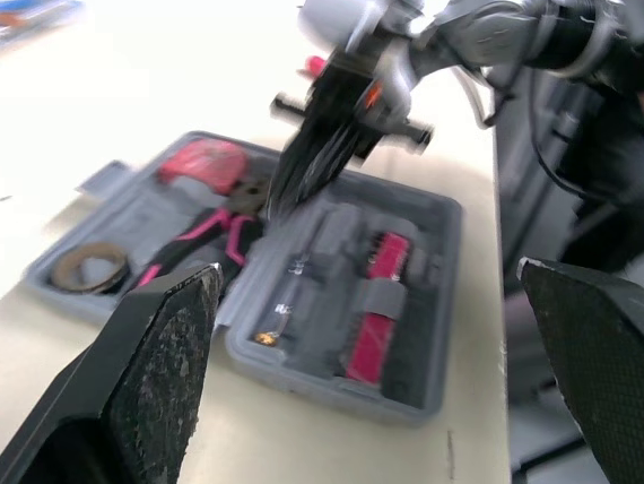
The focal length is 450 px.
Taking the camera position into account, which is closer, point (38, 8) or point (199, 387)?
point (199, 387)

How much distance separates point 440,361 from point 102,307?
7.43 inches

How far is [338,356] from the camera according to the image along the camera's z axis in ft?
0.80

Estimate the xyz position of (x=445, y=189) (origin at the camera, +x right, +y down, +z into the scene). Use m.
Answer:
(0.110, -0.047, 0.392)

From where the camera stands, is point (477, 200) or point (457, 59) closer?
point (457, 59)

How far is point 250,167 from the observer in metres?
0.36

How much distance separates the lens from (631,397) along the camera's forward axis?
0.216 ft

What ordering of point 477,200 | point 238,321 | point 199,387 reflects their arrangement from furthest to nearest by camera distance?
1. point 477,200
2. point 238,321
3. point 199,387

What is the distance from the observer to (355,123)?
269 millimetres

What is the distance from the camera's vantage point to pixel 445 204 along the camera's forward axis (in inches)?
13.56

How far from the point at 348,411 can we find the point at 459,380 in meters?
0.07

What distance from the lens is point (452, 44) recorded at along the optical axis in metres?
0.29

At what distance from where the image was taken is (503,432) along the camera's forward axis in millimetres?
233

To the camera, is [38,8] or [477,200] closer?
[477,200]

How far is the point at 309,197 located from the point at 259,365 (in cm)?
11.5

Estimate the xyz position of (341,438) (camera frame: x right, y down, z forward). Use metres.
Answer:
(0.010, 0.096, 0.219)

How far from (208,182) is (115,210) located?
0.07 metres

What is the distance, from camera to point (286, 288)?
0.28 meters

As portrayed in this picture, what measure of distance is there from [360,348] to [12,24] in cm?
54.1

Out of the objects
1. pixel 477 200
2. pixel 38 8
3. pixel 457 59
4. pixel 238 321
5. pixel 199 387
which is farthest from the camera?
pixel 38 8

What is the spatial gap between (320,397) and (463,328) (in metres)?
0.11

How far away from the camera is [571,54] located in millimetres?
305

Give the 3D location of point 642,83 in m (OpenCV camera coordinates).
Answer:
(0.234, -0.116, 0.313)
